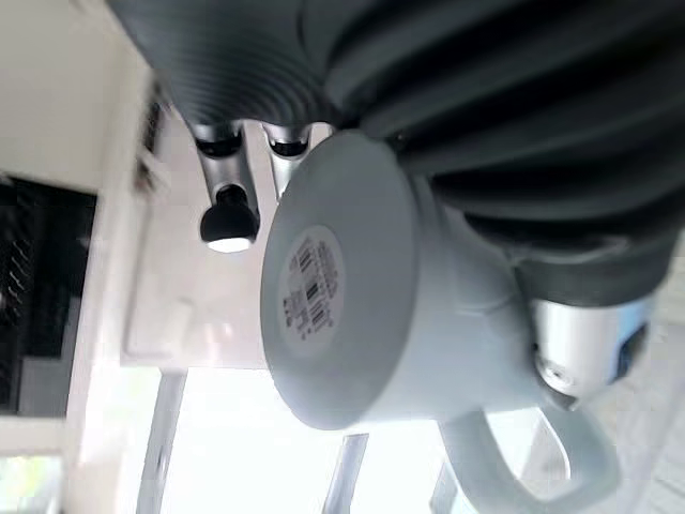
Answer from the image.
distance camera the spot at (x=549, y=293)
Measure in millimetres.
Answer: 65 mm, roughly.
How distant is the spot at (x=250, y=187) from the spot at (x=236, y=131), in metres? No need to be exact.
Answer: About 0.03 m.
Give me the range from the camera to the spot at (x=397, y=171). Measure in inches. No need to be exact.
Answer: It's about 3 in away.
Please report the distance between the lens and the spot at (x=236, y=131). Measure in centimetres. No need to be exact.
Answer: Looks like 12 cm.
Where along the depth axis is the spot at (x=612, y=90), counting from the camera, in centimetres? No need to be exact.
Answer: 4 cm from the camera.
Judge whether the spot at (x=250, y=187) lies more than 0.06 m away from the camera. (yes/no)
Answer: yes
